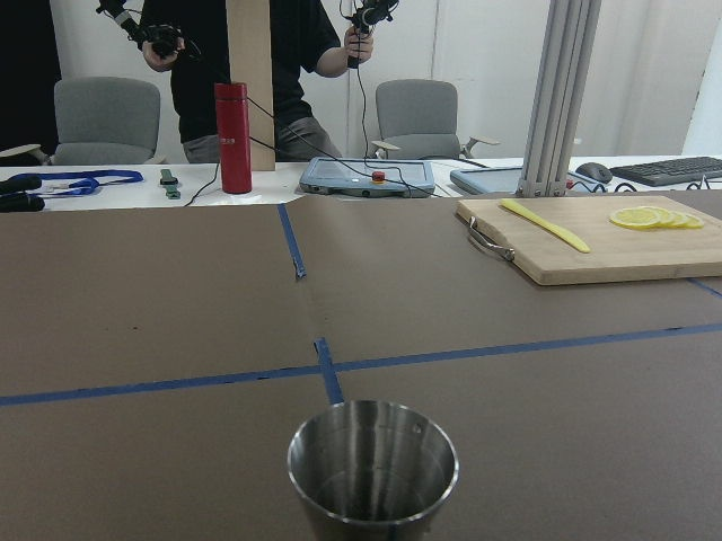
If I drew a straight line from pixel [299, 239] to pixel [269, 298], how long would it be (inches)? 5.9 in.
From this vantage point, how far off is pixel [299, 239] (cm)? 61.6 cm.
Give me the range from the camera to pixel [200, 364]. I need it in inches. 15.1 in.
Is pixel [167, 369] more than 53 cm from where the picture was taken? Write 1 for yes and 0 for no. 0
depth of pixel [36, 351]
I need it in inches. 15.4 in.
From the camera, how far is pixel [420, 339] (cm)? 42.5 cm.
